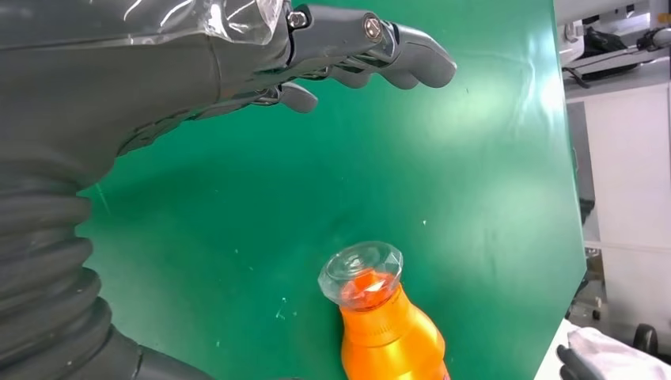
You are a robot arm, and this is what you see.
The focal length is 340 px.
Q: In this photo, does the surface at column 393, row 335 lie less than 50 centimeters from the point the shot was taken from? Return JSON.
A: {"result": true}
